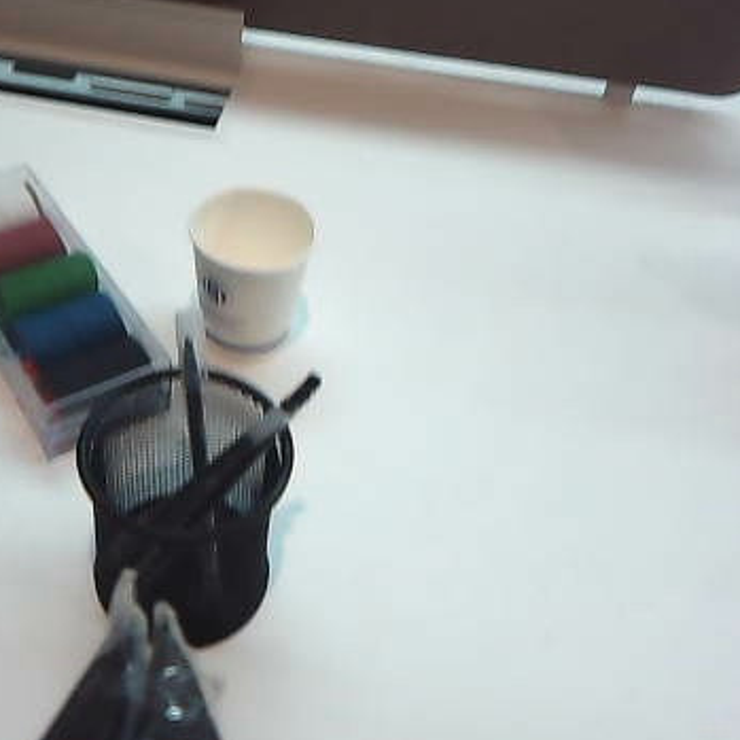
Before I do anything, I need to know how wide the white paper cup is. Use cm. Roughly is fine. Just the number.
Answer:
6
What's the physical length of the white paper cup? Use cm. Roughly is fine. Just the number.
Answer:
10
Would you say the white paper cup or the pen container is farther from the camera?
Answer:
white paper cup
